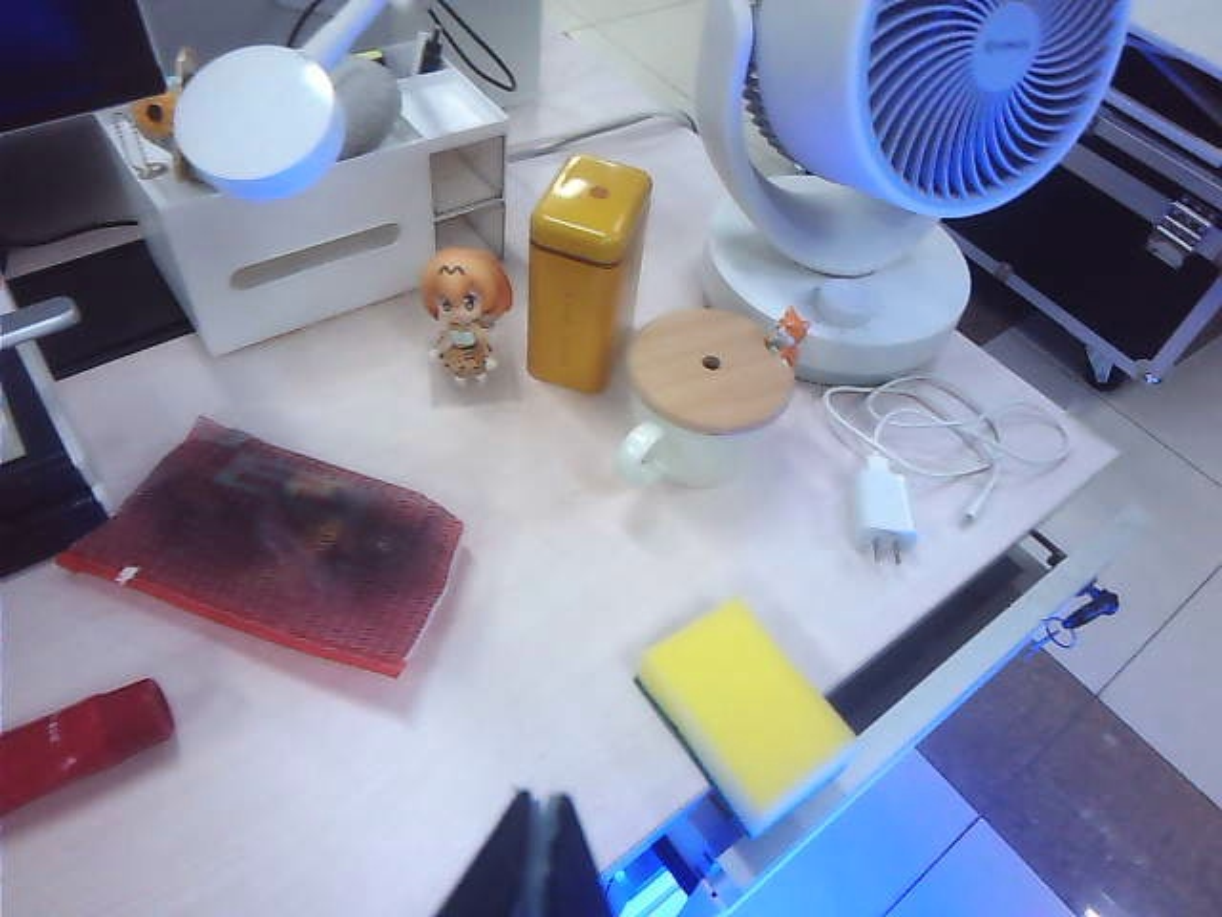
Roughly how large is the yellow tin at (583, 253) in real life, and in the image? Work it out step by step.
Real size: about 15.2 cm
Opposite edges: (564, 384), (597, 159)
Size in the image = sqrt((597 - 564)^2 + (384 - 159)^2) = 227 px
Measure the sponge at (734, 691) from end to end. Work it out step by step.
Real size: about 10.3 cm
Opposite edges: (687, 627), (809, 794)
Size in the image = sqrt((809 - 687)^2 + (794 - 627)^2) = 207 px
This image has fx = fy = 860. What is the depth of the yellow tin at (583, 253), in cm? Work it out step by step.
Distance = focal length * real size / size in the image = 860 * 15.2 / 227 = 57.6 cm
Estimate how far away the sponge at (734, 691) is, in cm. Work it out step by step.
Distance = focal length * real size / size in the image = 860 * 10.3 / 207 = 42.8 cm
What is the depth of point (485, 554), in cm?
52.5
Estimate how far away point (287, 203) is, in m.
0.55
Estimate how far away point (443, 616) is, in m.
0.50
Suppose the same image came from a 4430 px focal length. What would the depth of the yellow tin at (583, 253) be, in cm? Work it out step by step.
Distance = focal length * real size / size in the image = 4430 * 15.2 / 227 = 296.6 cm
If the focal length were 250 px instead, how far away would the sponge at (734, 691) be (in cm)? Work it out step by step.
Distance = focal length * real size / size in the image = 250 * 10.3 / 207 = 12.4 cm
